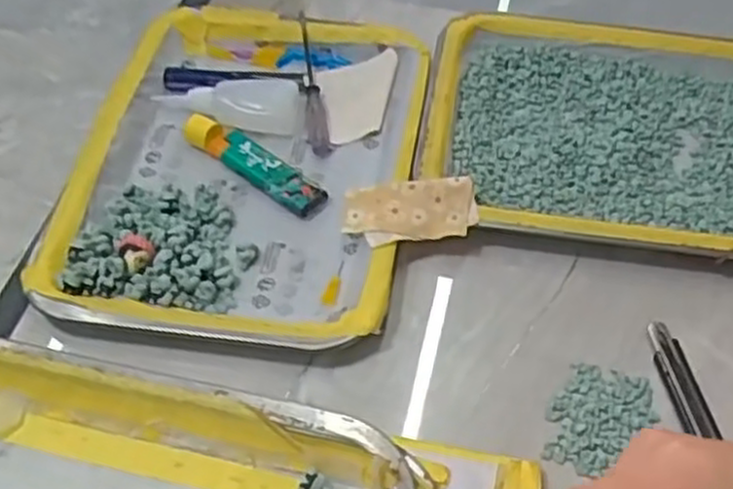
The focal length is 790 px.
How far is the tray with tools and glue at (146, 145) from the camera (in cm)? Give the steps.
Opposite edges: (22, 271), (386, 319)
Physical span ≈ 22.7 cm
Span in pixels = √((386 − 22)² + (319 − 271)²) = 367 px
Distance from the camera = focal length × physical span ÷ span in pixels = 790 × 22.7 ÷ 367 = 48.9 cm
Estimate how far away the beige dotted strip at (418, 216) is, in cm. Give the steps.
Opposite edges: (343, 221), (477, 205)
Physical span ≈ 7.5 cm
Span in pixels = √((477 − 343)² + (221 − 205)²) = 135 px
Distance from the camera = focal length × physical span ÷ span in pixels = 790 × 7.5 ÷ 135 = 43.9 cm
